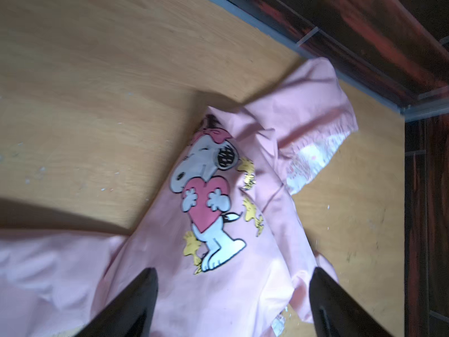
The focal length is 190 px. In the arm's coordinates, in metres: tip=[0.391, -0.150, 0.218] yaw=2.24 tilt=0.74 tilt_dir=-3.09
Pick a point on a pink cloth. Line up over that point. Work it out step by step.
Pink cloth: pixel (220, 234)
Spot straight below the gripper: (174, 235)
Gap right in the image ≈ 0.035 m
Gap up in the image ≈ 0.004 m
Image right, in the arm's axes = (cos(yaw), sin(yaw)) = (cos(2.24), sin(2.24)) = (-0.620, 0.784)
Image up, in the arm's axes = (-sin(yaw), cos(yaw)) = (-0.784, -0.620)
Move = gap right × image right + gap up × image up = 0.035 × (-0.620, 0.784) + 0.004 × (-0.784, -0.620) = (-0.025, 0.025) m
Goal = tip + move = (0.391, -0.150) + (-0.025, 0.025) = (0.366, -0.125) m
Length of the move = √((-0.025)² + 0.025²) = 0.035 m
Lined up to begin with (within 0.02 m)? 0.035 ≥ 0.02, so no
